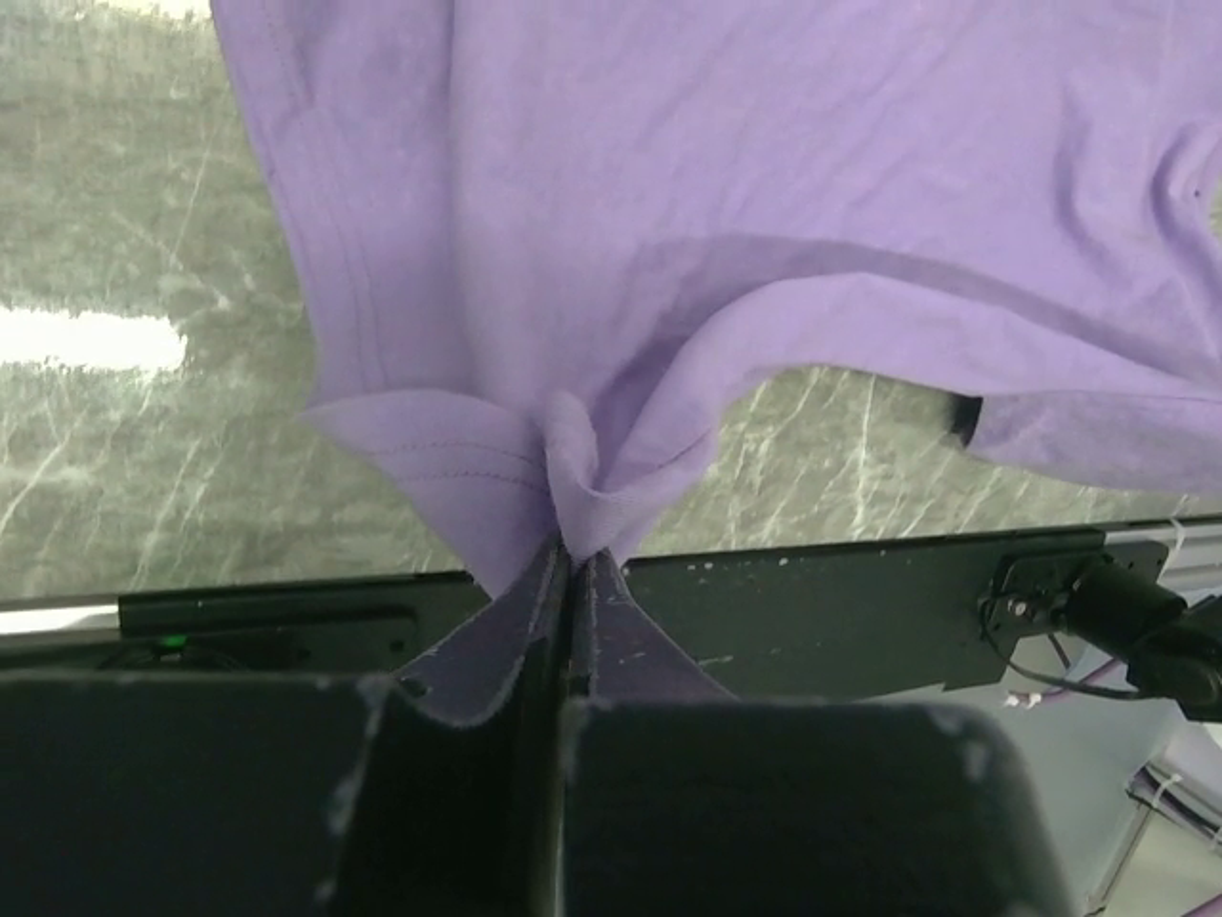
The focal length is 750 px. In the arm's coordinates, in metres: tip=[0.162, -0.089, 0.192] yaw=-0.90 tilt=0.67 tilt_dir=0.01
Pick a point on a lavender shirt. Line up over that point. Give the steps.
Lavender shirt: at (575, 218)
Where the gripper would land: (405, 363)
Offset right in the image: about 0.074 m
Offset up in the image: about 0.054 m
Image right, in the arm's axes = (cos(yaw), sin(yaw)) = (cos(-0.90), sin(-0.90)) = (0.622, -0.783)
Image up, in the arm's axes = (-sin(yaw), cos(yaw)) = (0.783, 0.622)
Move = offset right * image right + offset up * image up = 0.074 * (0.622, -0.783) + 0.054 * (0.783, 0.622) = (0.088, -0.024) m
Goal = tip + move = (0.162, -0.089) + (0.088, -0.024) = (0.250, -0.113) m
Length of the move = sqrt(0.088^2 + (-0.024)^2) = 0.091 m
Already lined up (within 0.02 m)? 0.091 >= 0.02, so no
